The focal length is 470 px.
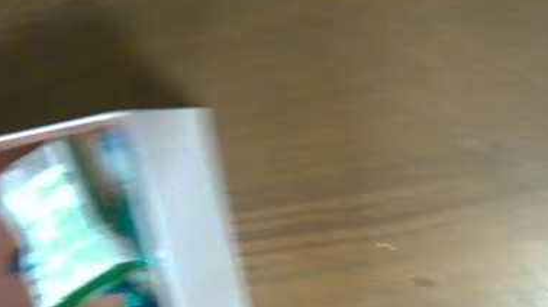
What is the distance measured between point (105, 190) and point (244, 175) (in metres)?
0.08

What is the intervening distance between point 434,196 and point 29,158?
0.768ft

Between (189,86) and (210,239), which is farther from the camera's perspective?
(189,86)

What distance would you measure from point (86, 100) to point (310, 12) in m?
0.15

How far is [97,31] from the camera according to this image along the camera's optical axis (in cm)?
29.5

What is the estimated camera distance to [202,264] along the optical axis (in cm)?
24.3

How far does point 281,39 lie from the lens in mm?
272

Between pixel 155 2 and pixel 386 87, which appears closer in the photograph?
pixel 386 87

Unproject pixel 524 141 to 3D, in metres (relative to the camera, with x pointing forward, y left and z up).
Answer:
(0.249, -0.139, 0.007)

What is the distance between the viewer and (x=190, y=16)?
0.28 metres

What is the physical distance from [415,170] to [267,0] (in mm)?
128

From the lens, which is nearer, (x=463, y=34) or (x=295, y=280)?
(x=463, y=34)

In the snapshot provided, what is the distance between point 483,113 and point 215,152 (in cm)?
15.7

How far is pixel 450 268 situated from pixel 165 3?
22.8 cm

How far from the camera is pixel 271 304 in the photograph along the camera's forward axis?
29.1 cm

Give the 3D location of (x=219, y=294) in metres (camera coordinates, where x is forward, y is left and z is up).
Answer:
(0.257, 0.029, -0.077)

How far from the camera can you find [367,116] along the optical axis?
0.874ft

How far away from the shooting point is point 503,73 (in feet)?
0.81

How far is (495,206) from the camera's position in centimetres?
25.6

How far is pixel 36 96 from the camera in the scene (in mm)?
308

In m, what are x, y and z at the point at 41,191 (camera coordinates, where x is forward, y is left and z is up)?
(0.277, 0.130, -0.022)
